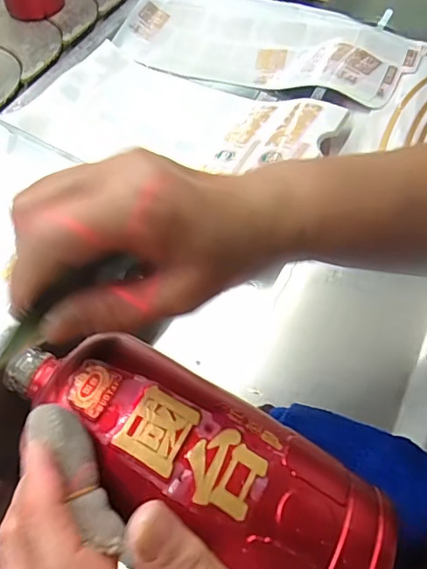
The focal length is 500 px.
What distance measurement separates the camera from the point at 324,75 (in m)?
0.527

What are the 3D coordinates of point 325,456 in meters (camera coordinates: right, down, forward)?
(0.052, 0.082, 0.242)

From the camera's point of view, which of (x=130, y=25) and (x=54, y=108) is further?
(x=130, y=25)

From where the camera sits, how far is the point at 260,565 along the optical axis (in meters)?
0.207

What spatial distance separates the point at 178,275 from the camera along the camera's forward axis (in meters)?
0.197

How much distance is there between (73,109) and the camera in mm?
529

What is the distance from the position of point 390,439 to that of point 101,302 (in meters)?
0.191

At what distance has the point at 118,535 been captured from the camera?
18.5 cm

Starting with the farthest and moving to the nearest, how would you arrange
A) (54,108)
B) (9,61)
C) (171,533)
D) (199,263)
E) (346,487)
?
(9,61)
(54,108)
(346,487)
(199,263)
(171,533)

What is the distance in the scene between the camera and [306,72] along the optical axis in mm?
548

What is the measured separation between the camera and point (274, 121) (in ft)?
1.622

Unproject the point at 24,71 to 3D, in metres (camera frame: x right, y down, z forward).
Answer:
(-0.221, -0.249, 0.563)

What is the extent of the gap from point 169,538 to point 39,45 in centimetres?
59.8

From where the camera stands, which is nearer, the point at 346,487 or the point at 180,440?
the point at 180,440

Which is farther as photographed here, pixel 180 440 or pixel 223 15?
pixel 223 15

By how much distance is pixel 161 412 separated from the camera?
213mm

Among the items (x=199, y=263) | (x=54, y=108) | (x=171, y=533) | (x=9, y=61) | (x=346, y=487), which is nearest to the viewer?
(x=171, y=533)

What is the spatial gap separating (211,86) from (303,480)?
464 millimetres

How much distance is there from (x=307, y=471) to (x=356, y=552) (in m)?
0.040

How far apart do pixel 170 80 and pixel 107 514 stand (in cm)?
50.7

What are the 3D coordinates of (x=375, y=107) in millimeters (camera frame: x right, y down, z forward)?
(164, -180, 514)

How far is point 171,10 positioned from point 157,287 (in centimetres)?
56.4

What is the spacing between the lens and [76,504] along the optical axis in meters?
0.184
